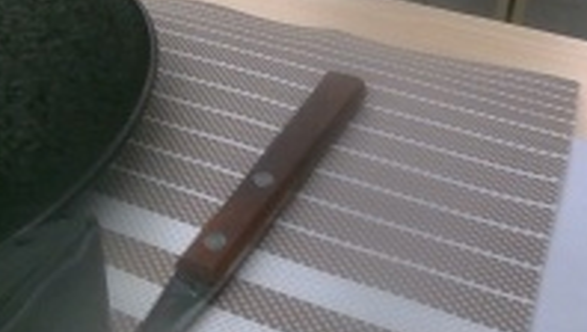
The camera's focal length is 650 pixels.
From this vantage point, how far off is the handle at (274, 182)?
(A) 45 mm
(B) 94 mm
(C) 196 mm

C

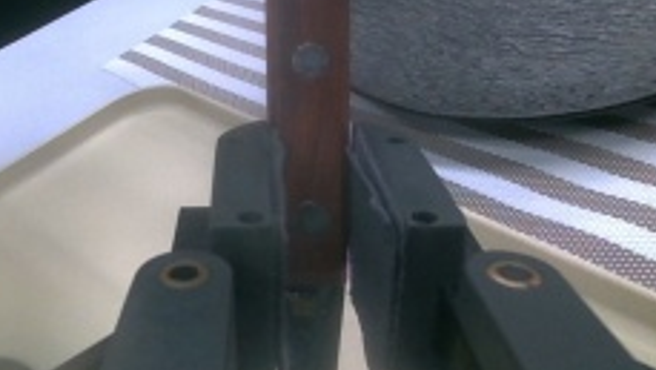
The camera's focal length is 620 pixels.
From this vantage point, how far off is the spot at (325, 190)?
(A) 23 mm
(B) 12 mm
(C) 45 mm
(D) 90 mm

D

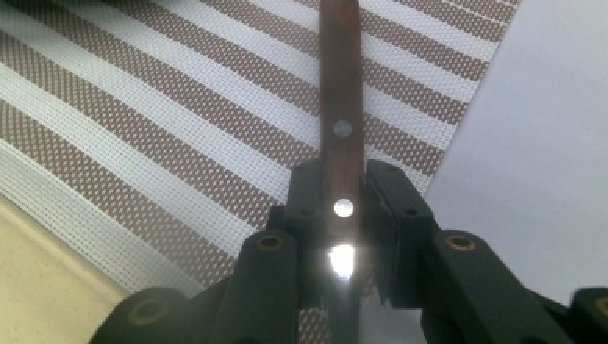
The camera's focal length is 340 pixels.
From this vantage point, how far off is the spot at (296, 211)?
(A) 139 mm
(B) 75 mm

B

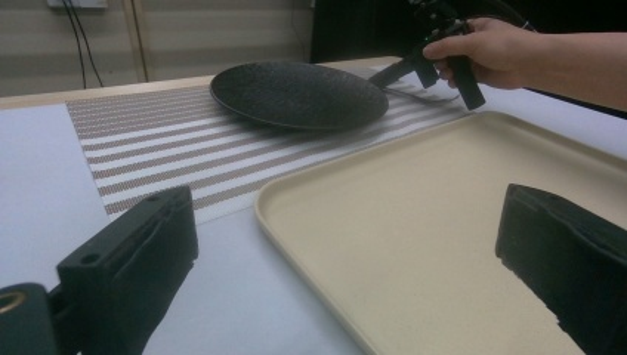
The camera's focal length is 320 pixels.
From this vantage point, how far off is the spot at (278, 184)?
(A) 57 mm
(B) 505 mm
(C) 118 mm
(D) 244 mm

D

